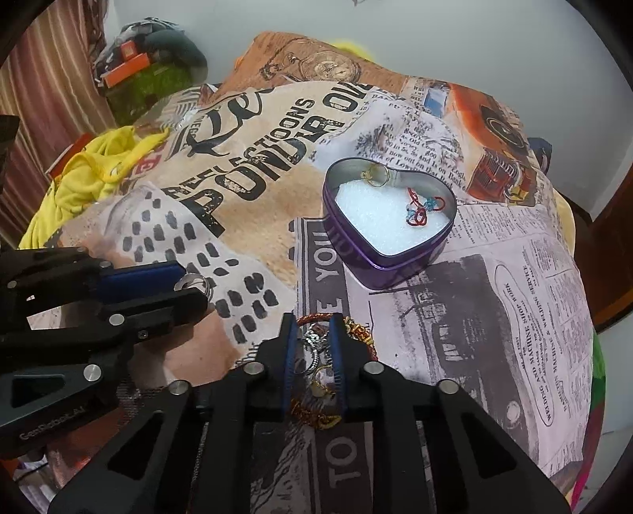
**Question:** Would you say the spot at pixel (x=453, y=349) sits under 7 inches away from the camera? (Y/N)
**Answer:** Y

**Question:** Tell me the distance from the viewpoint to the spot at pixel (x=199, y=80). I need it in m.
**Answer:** 1.22 metres.

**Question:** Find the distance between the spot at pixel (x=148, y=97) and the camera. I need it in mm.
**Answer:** Approximately 791 millimetres.

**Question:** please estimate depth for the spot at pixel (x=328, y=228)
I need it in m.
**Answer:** Close to 0.18 metres.

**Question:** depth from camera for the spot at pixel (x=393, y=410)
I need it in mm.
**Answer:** Estimated at 57 millimetres.

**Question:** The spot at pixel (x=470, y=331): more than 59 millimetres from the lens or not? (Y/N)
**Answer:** Y

